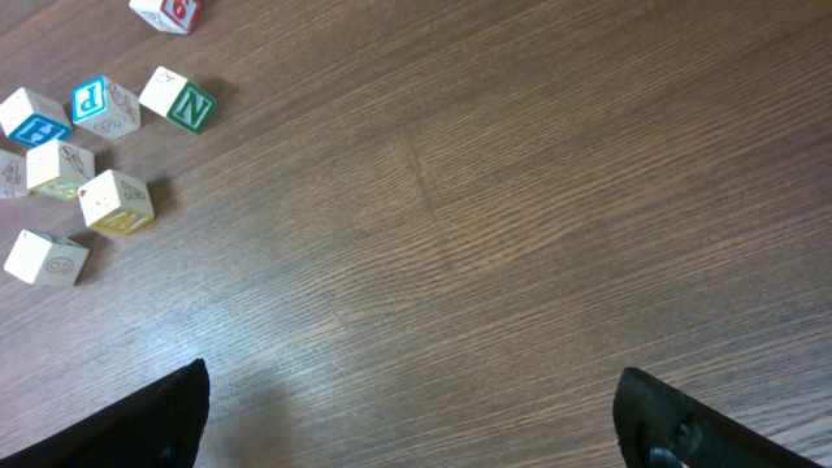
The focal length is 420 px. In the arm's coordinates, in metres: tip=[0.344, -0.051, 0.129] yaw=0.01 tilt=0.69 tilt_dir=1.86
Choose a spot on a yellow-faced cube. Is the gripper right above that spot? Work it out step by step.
Yellow-faced cube: pixel (117, 207)
Spot straight below the gripper: (469, 355)
Offset right in the image ≈ -0.226 m
Offset up in the image ≈ 0.090 m
Image right, in the arm's axes = (cos(yaw), sin(yaw)) = (cos(0.01), sin(0.01)) = (1.000, 0.010)
Image up, in the arm's axes = (-sin(yaw), cos(yaw)) = (-0.010, 1.000)
Move = offset right × image right + offset up × image up = -0.226 × (1.000, 0.010) + 0.090 × (-0.010, 1.000) = (-0.227, 0.088) m
Target = tip + move = (0.344, -0.051) + (-0.227, 0.088) = (0.117, 0.037) m
Length of the move = √((-0.227)² + 0.088²) = 0.243 m
Lined up (within 0.02 m)? 0.243 ≥ 0.02, so no
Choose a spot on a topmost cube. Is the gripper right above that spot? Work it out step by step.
Topmost cube: pixel (177, 20)
Spot straight below the gripper: (469, 355)
Offset right in the image ≈ -0.218 m
Offset up in the image ≈ 0.244 m
Image right, in the arm's axes = (cos(yaw), sin(yaw)) = (cos(0.01), sin(0.01)) = (1.000, 0.010)
Image up, in the arm's axes = (-sin(yaw), cos(yaw)) = (-0.010, 1.000)
Move = offset right × image right + offset up × image up = -0.218 × (1.000, 0.010) + 0.244 × (-0.010, 1.000) = (-0.220, 0.242) m
Target = tip + move = (0.344, -0.051) + (-0.220, 0.242) = (0.124, 0.191) m
Length of the move = √((-0.220)² + 0.242²) = 0.327 m
Lined up (within 0.02 m)? 0.327 ≥ 0.02, so no
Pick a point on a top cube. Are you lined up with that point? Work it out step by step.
Top cube: pixel (35, 124)
Spot straight below the gripper: (469, 355)
Offset right in the image ≈ -0.327 m
Offset up in the image ≈ 0.165 m
Image right, in the arm's axes = (cos(yaw), sin(yaw)) = (cos(0.01), sin(0.01)) = (1.000, 0.010)
Image up, in the arm's axes = (-sin(yaw), cos(yaw)) = (-0.010, 1.000)
Move = offset right × image right + offset up × image up = -0.327 × (1.000, 0.010) + 0.165 × (-0.010, 1.000) = (-0.329, 0.162) m
Target = tip + move = (0.344, -0.051) + (-0.329, 0.162) = (0.015, 0.111) m
Length of the move = √((-0.329)² + 0.162²) = 0.367 m
Lined up (within 0.02 m)? 0.367 ≥ 0.02, so no
